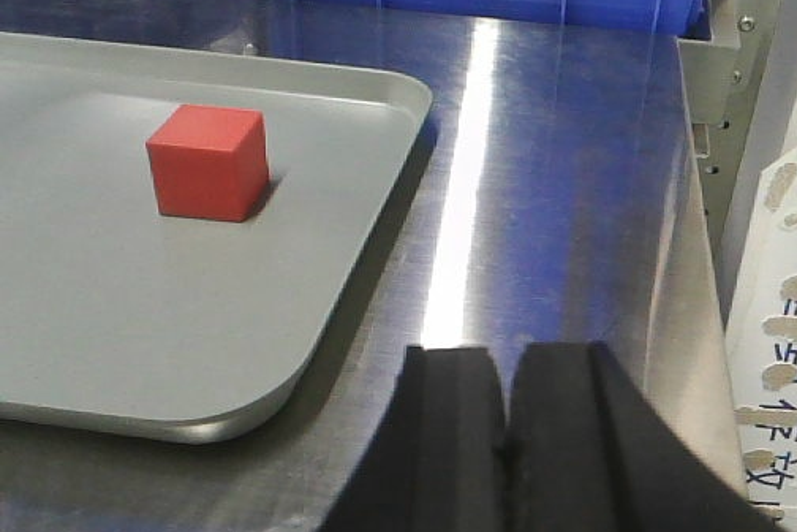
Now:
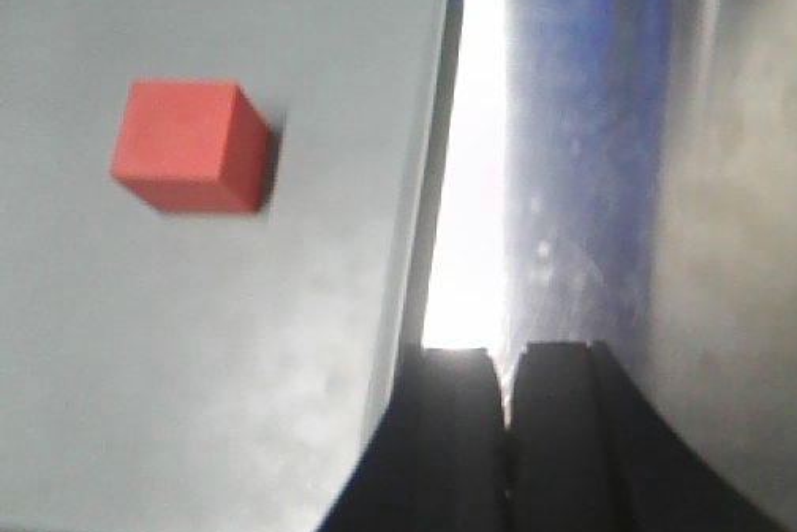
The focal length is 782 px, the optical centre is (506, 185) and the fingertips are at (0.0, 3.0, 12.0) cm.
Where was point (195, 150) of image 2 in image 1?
[217, 137]
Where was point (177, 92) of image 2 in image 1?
[214, 111]
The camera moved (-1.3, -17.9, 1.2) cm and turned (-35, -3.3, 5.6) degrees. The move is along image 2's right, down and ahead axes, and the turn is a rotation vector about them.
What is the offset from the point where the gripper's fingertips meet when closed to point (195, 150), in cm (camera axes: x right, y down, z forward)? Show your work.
In image 1: (217, 137)
Lens distortion: small
With the camera's turn undone = (217, 137) rotated by (35, 3.3, -5.6) degrees = (171, -389)
Shift in y = -389 − 150 = -539 px
Pixels from centre = -389 − 185 = -574 px
Depth = (focal length × move down − pixels from centre × move ahead) ÷ shift = (782 × (-17.9) − (-574) × 1.2) ÷ (-539) = (-13997.8 − (-688.8)) ÷ (-539) = -13309 ÷ (-539) = 24.7 cm
Right of the camera = (x − centre x) × depth ÷ focal length = (195 − 506) × 24.7 ÷ 782 = -9.8 cm
Down from the camera = (y − centre y) × depth ÷ focal length = (150 − 185) × 24.7 ÷ 782 = -1.1 cm
From the fingertips = (right, down, depth) − fingertips = (-9.8, -1.1, 24.7) − (0.0, 3.0, 12.0) = (-9.8, -4.1, 12.7) cm
Between the fingers? no
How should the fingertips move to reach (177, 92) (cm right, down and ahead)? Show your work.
In image 1: (214, 111)
Lens distortion: small
With the camera's turn undone = (214, 111) rotated by (35, 3.3, -5.6) degrees = (155, -429)
Shift in y = -429 − 92 = -521 px
Pixels from centre = -429 − 185 = -614 px
Depth = (focal length × move down − pixels from centre × move ahead) ÷ shift = (782 × (-17.9) − (-614) × 1.2) ÷ (-521) = (-13997.8 − (-736.8)) ÷ (-521) = -13261 ÷ (-521) = 25.5 cm
Right of the camera = (x − centre x) × depth ÷ focal length = (177 − 506) × 25.5 ÷ 782 = -10.7 cm
Down from the camera = (y − centre y) × depth ÷ focal length = (92 − 185) × 25.5 ÷ 782 = -3.0 cm
From the fingertips = (right, down, depth) − fingertips = (-10.7, -3.0, 25.5) − (0.0, 3.0, 12.0) = (-10.7, -6.0, 13.5) cm
Between the fingers? no
